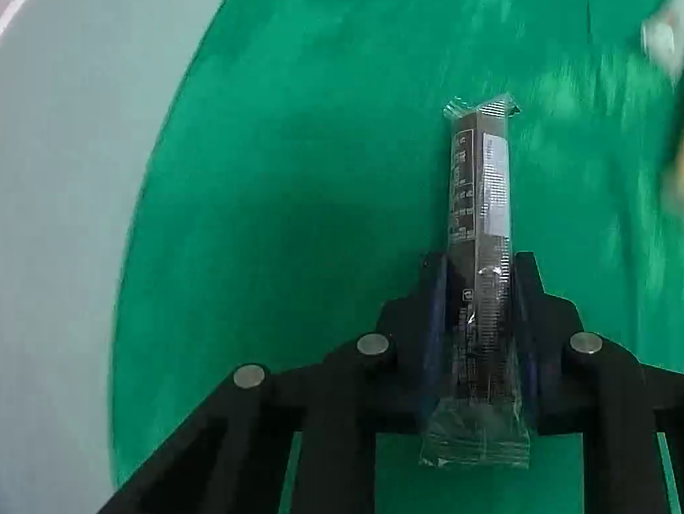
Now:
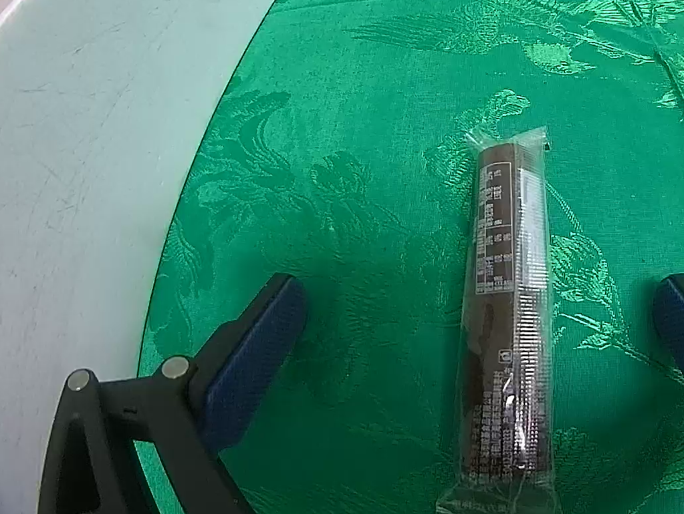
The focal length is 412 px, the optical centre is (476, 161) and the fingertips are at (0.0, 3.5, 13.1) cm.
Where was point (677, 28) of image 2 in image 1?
[646, 128]
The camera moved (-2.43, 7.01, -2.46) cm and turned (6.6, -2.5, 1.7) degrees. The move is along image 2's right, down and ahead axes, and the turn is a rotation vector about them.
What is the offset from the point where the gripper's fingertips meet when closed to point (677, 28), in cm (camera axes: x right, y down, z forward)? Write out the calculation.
Match in image 1: (646, 128)
Lens distortion: too large to triangulate
Estimated depth ≈ 19.3 cm
Right of the camera ≈ 10.7 cm
Down from the camera ≈ -7.1 cm
Offset = (right, down, depth) - fingertips = (10.7, -7.1, 19.3) - (0.0, 3.5, 13.1) = (10.7, -10.6, 6.2) cm
Between the fingers? no
